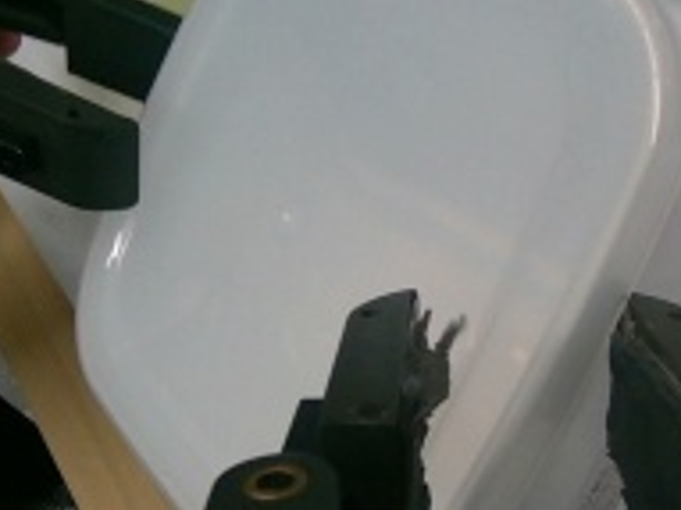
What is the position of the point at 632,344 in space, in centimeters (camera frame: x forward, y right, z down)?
(8.7, 3.4, 1.0)

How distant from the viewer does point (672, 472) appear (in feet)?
0.24

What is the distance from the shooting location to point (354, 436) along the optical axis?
73 millimetres

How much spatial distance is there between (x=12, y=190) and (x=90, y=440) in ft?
0.49

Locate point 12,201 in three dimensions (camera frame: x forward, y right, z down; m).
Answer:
(0.365, -0.141, -0.022)

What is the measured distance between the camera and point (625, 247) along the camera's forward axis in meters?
0.10

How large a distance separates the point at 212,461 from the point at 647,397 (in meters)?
0.10

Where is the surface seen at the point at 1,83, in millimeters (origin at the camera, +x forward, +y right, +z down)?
(169, -67, -34)

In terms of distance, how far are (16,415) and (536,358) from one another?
1.574 ft

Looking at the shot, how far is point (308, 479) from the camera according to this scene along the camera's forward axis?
68 millimetres

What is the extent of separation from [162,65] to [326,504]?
0.544 ft

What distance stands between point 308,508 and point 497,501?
1.67 inches

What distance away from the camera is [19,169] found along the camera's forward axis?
17.3 centimetres

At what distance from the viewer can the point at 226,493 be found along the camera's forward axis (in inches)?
2.69

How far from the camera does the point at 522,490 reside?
0.10 m

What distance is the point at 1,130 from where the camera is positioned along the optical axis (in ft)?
0.55

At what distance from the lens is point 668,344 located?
8.3 centimetres
